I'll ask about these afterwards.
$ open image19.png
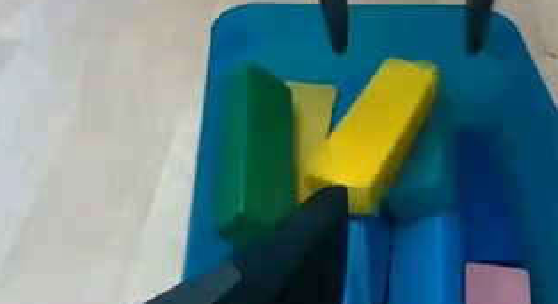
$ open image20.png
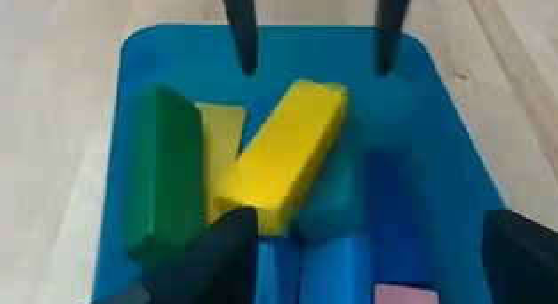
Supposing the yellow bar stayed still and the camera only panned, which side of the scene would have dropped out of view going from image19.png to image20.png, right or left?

left

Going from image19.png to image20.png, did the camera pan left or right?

right

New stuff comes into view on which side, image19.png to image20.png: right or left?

right

